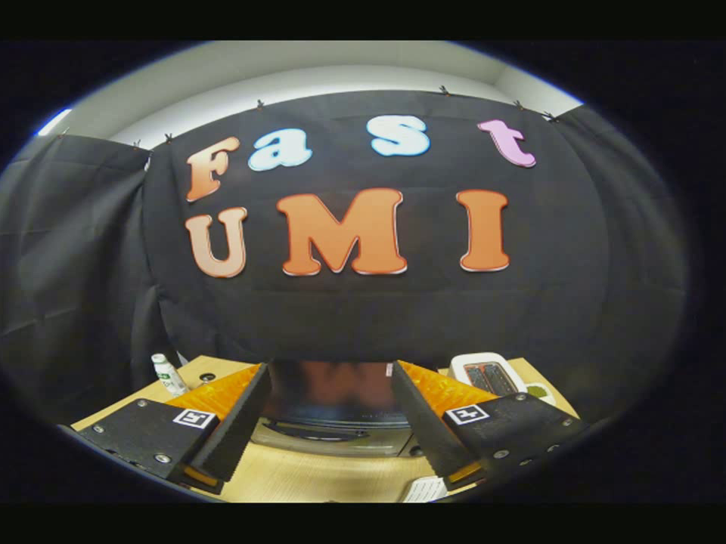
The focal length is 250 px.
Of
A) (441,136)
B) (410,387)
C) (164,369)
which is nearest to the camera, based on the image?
(410,387)

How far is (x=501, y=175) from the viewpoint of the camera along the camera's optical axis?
2.252 feet

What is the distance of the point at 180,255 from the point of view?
81.9 cm

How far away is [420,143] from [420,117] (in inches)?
5.22

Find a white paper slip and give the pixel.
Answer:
(425, 489)

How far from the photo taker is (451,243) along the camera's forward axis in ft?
2.35

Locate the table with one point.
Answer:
(308, 476)

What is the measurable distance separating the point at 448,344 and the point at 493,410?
75.1cm

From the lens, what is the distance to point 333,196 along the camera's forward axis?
0.73 m

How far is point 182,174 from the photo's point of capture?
0.77 metres

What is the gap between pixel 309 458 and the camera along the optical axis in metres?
0.34

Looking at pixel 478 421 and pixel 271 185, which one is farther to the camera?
pixel 271 185

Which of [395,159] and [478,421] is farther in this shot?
[395,159]

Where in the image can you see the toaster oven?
[331,412]

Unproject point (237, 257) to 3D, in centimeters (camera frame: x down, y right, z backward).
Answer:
(-6.4, -43.8, -78.8)

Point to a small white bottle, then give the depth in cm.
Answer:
[168, 374], 43.5 cm

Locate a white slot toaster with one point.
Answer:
(487, 374)

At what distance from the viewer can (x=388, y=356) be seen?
77.6 cm

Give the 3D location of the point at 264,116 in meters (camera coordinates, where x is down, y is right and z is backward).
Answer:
(-0.696, -0.348, -0.716)

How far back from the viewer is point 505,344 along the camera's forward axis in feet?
2.41

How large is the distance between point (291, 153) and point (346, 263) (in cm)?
47.2

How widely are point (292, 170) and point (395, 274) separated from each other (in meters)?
0.51
